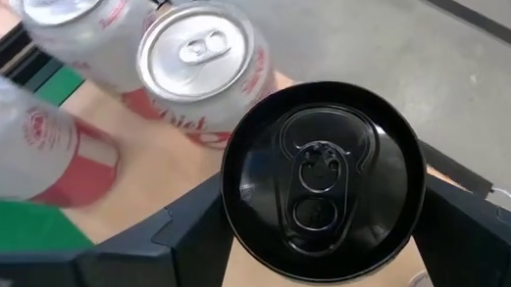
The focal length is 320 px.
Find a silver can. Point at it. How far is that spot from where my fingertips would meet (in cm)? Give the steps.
Where the fingertips would meet: pixel (327, 185), depth ≈ 10.9 cm
Silver can: pixel (203, 57), depth ≈ 14.5 cm
Ahead = object depth − fingertip depth = 14.5 − 10.9 = 3.6 cm
Right of the fingertips ≈ -5.3 cm
Down from the fingertips ≈ -5.2 cm
Straight-line distance = √(ahead² + right² + down²) = √(3.6² + (-5.3)² + (-5.2)²) = 8.3 cm
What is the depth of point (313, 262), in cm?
8.0
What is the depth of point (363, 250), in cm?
8.1
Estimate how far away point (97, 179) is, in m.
0.235
